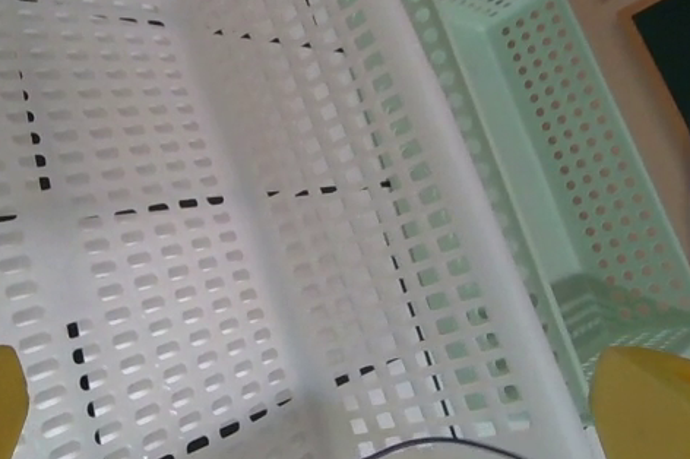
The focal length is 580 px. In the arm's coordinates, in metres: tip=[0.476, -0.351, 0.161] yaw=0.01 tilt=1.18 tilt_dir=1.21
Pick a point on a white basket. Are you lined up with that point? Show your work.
White basket: at (151, 152)
Where the gripper would land if it went straight down: (12, 450)
Offset right in the image ~ 0.027 m
Offset up in the image ~ 0.125 m
Image right, in the arm's axes = (cos(yaw), sin(yaw)) = (cos(0.01), sin(0.01)) = (1.000, 0.010)
Image up, in the arm's axes = (-sin(yaw), cos(yaw)) = (-0.010, 1.000)
Move = offset right * image right + offset up * image up = 0.027 * (1.000, 0.010) + 0.125 * (-0.010, 1.000) = (0.026, 0.125) m
New position = tip + move = (0.476, -0.351) + (0.026, 0.125) = (0.502, -0.226) m
Distance to move = sqrt(0.026**2 + 0.125**2) = 0.128 m
Lined up (within 0.02 m)? 0.128 >= 0.02, so no
